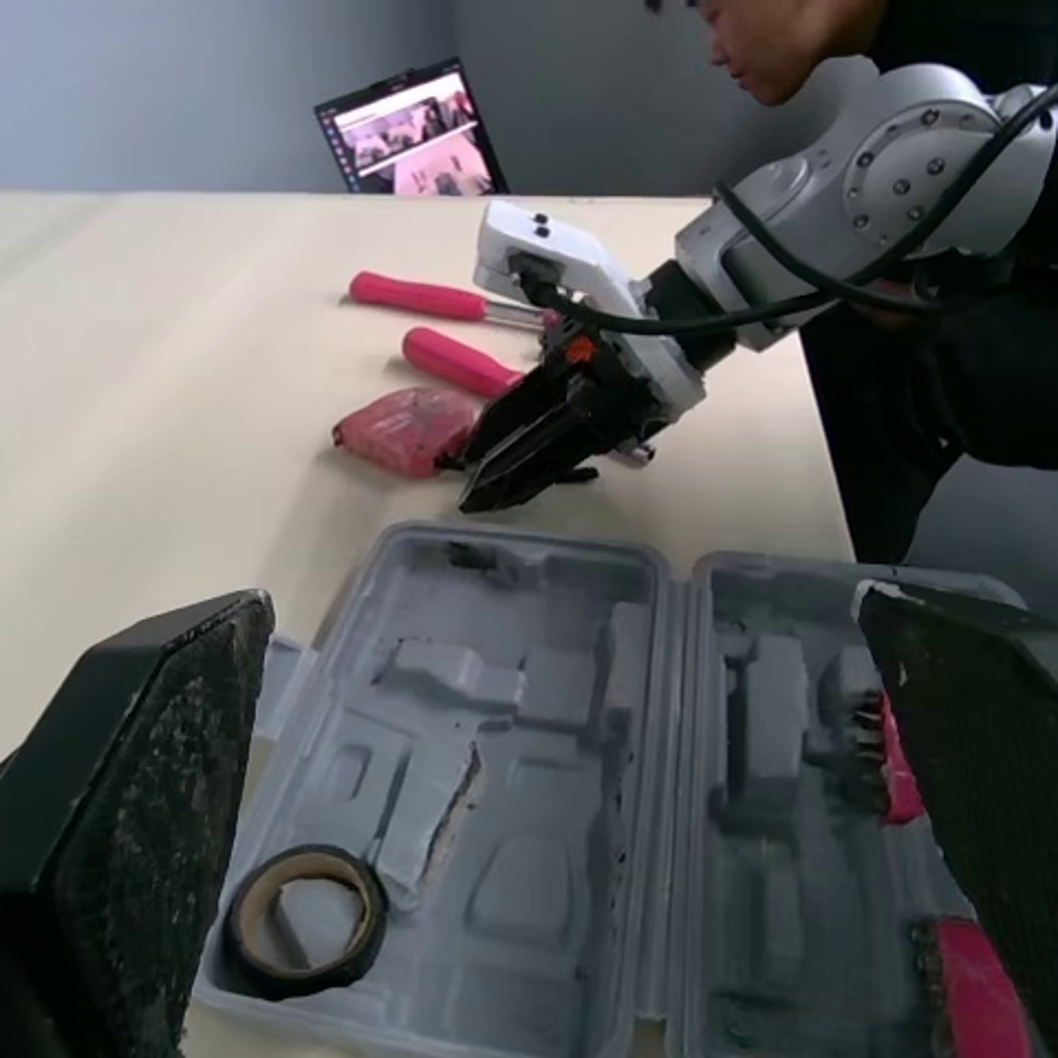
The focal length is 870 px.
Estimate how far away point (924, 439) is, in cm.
85.8
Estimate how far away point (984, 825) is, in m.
0.079
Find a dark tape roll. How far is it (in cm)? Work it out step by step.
Position in the image: (311, 860)
Edges: (305, 847), (305, 995)
Size in the image = 995 - 847 = 148 px
True size ~ 3.8 cm
Depth = focal length * true size / size in the image = 870 * 3.8 / 148 = 22.3 cm
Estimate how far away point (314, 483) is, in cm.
40.4
